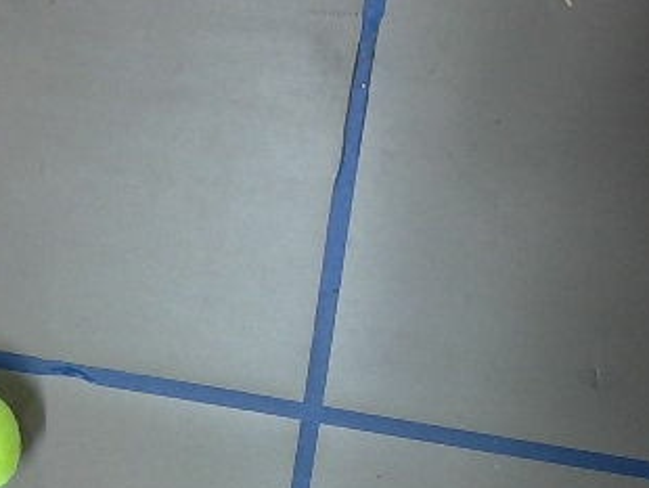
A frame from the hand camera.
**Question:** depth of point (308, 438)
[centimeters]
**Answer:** 50.5

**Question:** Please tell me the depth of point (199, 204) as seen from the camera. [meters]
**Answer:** 0.480

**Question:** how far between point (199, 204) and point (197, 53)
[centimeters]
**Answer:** 7.1

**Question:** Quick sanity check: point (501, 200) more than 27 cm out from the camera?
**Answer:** Yes.

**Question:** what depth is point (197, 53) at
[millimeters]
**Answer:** 462

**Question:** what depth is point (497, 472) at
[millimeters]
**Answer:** 497

